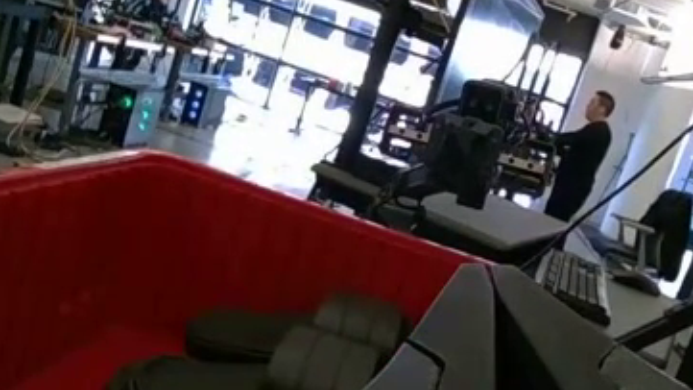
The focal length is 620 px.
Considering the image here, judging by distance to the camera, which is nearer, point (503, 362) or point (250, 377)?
point (503, 362)

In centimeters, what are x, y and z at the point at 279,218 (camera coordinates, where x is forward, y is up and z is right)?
(70.9, -2.5, -7.2)

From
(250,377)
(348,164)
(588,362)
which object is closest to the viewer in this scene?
(588,362)

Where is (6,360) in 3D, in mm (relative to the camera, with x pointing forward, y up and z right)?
(529, -129, -263)

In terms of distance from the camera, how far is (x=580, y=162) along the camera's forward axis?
4582 millimetres

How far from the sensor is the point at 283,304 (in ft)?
2.33

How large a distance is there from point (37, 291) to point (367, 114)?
0.91 metres

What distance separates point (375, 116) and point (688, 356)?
856mm

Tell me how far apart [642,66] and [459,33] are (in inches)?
203.64

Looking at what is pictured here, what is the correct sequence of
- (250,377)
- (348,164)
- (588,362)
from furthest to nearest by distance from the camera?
(348,164), (250,377), (588,362)

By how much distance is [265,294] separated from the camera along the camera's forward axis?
0.71 metres

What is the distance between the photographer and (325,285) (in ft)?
2.30

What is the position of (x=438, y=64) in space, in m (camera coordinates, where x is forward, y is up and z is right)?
(1.143, 0.244, 0.174)

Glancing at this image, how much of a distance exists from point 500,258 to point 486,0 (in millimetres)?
507

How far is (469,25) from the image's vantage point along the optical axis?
45.10 inches

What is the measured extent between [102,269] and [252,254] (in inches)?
5.87

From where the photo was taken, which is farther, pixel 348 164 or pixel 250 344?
pixel 348 164

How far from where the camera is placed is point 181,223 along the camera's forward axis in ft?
2.38

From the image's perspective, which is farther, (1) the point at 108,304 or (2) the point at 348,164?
(2) the point at 348,164

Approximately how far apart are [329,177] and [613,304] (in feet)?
2.23

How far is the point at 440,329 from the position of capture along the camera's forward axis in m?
0.08

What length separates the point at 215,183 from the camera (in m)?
0.72

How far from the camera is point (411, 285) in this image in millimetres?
684
